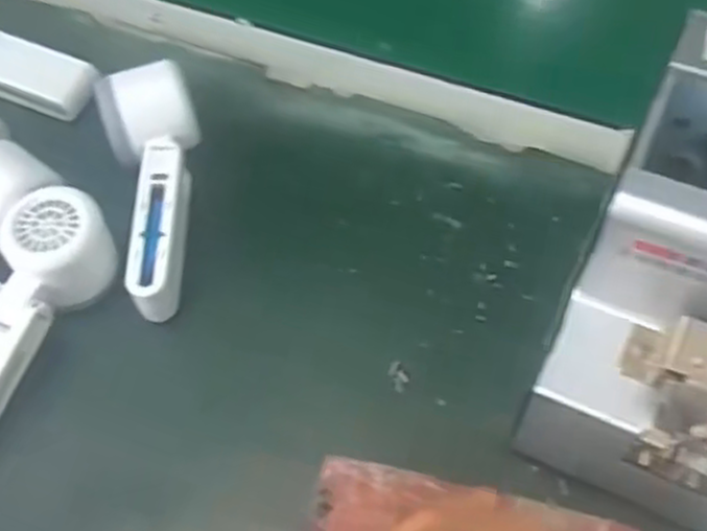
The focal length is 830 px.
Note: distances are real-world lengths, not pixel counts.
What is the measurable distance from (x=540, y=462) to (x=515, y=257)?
0.396 feet

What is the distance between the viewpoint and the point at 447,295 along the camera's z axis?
0.485 meters

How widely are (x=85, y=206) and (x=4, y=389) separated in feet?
0.363

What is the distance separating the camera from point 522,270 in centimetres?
48.8

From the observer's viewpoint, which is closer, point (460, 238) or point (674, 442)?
point (674, 442)

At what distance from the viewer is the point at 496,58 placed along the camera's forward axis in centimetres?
185.1

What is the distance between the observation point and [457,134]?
536 mm

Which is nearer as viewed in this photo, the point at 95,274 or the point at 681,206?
the point at 681,206

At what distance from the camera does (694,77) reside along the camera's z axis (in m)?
0.381

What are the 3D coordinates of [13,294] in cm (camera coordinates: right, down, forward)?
(-18.8, 1.6, 44.3)

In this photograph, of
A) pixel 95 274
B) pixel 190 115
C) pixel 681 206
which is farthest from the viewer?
pixel 190 115

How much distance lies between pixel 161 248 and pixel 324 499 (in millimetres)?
166

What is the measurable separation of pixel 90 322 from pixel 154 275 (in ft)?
0.163

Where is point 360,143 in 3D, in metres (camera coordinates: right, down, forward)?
(0.004, -0.078, 0.532)

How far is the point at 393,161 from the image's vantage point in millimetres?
528

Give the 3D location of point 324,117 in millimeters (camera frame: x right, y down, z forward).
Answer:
(-20, -96, 539)

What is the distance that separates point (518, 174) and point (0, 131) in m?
0.326

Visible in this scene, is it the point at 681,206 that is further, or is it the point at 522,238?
the point at 522,238

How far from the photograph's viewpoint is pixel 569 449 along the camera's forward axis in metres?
0.428

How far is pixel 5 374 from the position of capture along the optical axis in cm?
42.9

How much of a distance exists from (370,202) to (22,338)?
0.220m

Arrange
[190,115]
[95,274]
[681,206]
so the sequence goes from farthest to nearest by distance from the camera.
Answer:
[190,115] → [95,274] → [681,206]

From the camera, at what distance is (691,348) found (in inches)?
13.90
